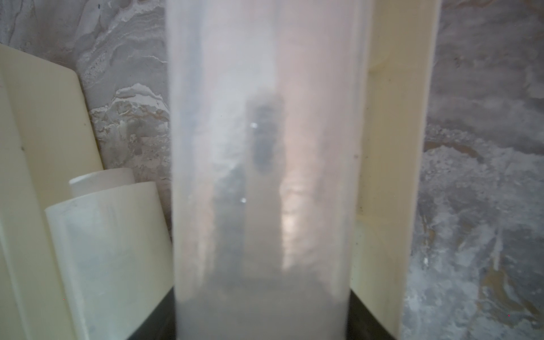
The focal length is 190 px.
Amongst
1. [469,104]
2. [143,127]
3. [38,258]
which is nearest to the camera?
[469,104]

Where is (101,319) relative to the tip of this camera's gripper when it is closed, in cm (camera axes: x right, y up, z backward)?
(-10.4, -4.2, -2.9)

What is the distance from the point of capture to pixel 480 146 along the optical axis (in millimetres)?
107

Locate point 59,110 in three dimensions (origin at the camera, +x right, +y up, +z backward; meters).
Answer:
(-0.182, 0.048, -0.172)

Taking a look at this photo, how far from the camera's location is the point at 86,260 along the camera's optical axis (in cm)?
12.2

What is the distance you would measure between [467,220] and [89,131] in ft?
1.04

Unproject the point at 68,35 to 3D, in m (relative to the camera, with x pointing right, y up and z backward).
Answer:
(-0.211, 0.136, -0.209)

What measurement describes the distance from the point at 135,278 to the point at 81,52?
22.8cm

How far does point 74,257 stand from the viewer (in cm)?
12.3

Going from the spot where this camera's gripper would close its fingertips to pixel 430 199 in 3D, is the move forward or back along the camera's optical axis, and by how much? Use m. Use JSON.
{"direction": "forward", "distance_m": 0.021}

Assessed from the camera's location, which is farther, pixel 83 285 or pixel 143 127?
pixel 143 127

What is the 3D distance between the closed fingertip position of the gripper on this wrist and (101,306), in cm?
11.3

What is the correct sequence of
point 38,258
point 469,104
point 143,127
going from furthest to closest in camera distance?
point 143,127, point 38,258, point 469,104

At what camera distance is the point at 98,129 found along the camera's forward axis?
7.99 inches

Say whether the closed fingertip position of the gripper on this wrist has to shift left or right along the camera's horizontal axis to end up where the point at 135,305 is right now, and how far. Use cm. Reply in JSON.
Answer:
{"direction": "left", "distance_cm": 8.3}

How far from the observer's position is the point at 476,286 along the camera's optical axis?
0.11 metres

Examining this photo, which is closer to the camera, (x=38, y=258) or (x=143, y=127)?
(x=38, y=258)

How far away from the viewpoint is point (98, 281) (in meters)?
0.12

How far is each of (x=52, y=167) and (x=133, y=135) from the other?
0.203 feet

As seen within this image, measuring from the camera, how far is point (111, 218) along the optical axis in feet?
0.40

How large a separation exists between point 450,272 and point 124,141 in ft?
0.91

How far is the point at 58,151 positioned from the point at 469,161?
29.3 cm

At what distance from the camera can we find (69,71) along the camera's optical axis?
0.20m

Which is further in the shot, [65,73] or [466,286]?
[65,73]

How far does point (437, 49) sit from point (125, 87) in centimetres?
24.7

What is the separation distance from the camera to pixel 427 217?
11.7 cm

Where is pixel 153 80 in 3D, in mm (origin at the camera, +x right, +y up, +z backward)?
(-99, 75, -176)
